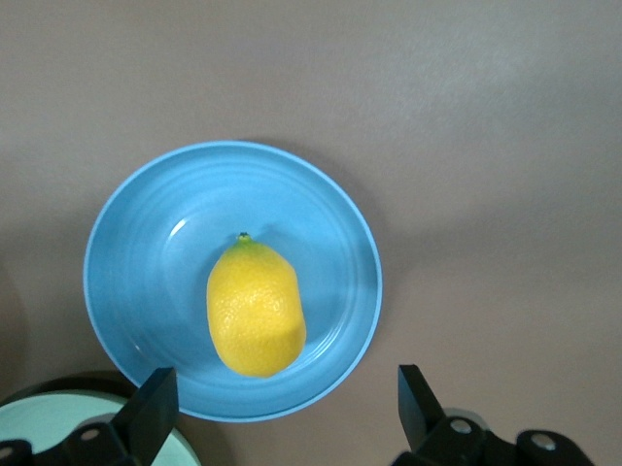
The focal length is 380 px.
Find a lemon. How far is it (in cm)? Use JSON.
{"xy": [256, 309], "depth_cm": 21.2}
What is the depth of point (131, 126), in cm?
24.9
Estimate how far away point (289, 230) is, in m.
0.254
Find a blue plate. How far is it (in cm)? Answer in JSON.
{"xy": [147, 263], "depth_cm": 25.3}
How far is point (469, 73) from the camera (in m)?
0.247
